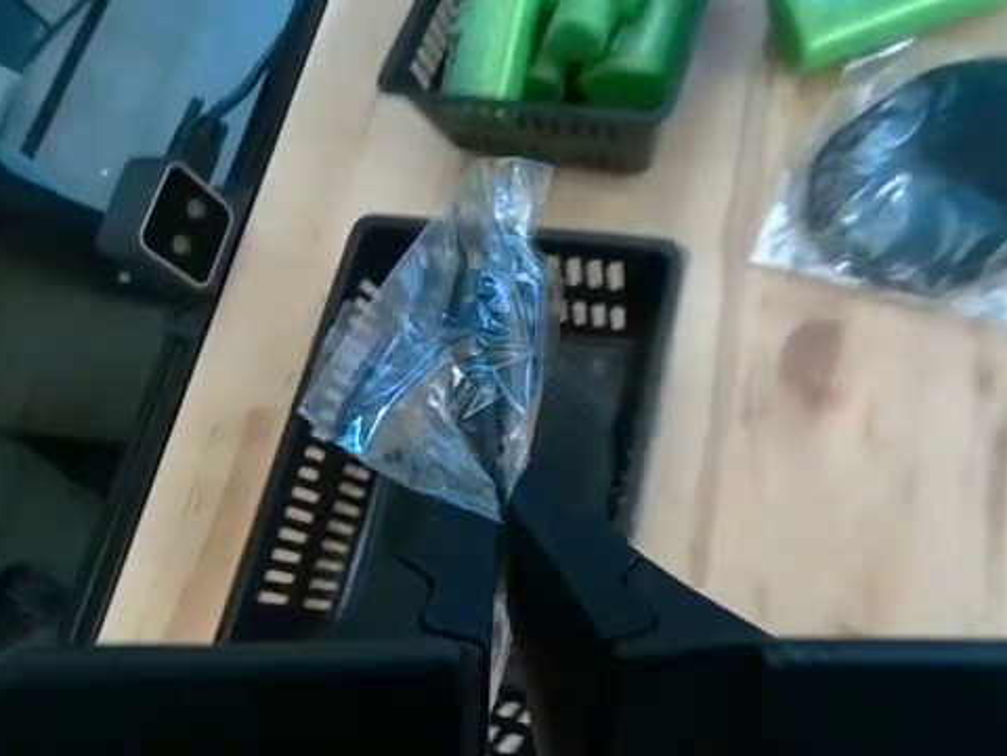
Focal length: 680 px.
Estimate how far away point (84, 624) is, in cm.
28.4
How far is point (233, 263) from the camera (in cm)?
33.0
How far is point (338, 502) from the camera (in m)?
0.25
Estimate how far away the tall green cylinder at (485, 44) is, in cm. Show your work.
Physical span ≈ 3.0 cm
Edges: (458, 39), (532, 54)
Apparent span = √((532 − 458)² + (54 − 39)²) = 76 px
Depth = focal length × physical span / apparent span = 680 × 3.0 / 76 = 26.8 cm
